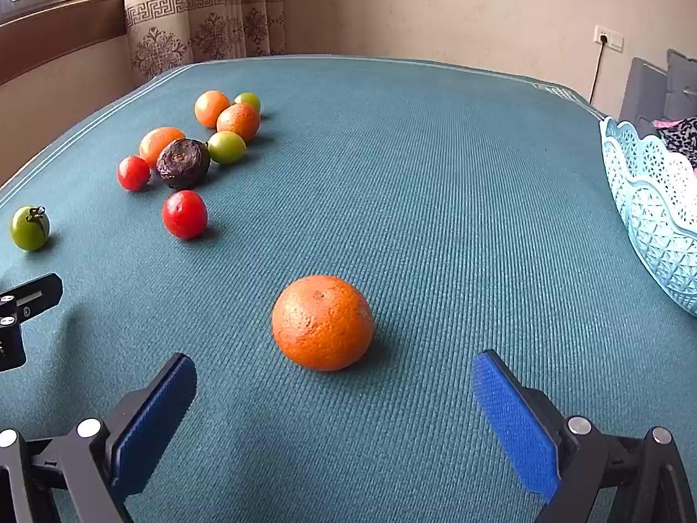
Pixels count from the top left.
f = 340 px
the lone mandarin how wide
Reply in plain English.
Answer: I'd estimate 1.5 inches.
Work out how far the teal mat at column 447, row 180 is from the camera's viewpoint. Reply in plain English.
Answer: It's about 9.3 inches away.
